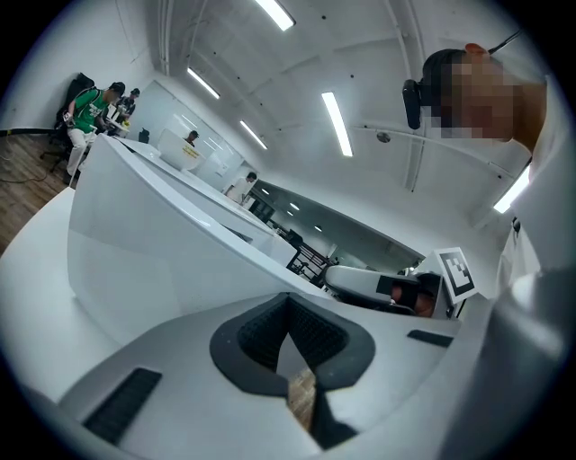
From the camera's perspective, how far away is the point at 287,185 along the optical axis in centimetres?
450.0

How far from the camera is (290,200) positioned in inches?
222.57

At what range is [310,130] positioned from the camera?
10.870 ft

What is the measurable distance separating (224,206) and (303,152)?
4.919 meters

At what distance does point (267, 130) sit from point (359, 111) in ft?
11.426

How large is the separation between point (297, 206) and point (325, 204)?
6.894 feet

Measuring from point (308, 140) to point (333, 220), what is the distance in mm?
2878

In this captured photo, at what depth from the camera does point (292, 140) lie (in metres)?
4.189

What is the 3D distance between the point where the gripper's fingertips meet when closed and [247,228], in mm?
203

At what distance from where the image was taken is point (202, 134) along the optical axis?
3.564m

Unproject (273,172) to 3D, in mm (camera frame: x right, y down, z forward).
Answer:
(-544, -2145, 5101)

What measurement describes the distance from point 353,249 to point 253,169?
505.3 cm

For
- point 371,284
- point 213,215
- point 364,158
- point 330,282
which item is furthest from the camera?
point 364,158

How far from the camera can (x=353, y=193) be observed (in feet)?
10.517

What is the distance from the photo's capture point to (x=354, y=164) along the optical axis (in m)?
3.325

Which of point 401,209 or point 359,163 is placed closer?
point 401,209

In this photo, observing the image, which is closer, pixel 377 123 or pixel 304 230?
pixel 377 123

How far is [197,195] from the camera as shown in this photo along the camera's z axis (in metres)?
0.189

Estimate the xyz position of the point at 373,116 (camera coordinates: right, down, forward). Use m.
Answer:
(1.591, -2.039, 1.810)

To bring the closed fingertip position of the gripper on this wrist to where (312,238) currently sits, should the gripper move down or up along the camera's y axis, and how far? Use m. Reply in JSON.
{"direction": "down", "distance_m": 0.374}

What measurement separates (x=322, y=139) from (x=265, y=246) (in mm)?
4049

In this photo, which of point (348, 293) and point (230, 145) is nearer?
point (348, 293)

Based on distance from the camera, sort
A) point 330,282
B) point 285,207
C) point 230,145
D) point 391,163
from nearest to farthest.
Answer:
point 330,282
point 391,163
point 230,145
point 285,207

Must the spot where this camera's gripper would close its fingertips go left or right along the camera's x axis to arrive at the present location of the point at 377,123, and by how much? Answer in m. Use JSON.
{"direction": "right", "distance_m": 1.689}

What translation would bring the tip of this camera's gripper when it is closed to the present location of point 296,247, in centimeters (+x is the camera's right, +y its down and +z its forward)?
(14.1, 26.5, 199.2)

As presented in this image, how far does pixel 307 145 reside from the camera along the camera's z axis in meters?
3.952

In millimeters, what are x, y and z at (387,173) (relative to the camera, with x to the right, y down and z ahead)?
(2443, -1305, 2735)
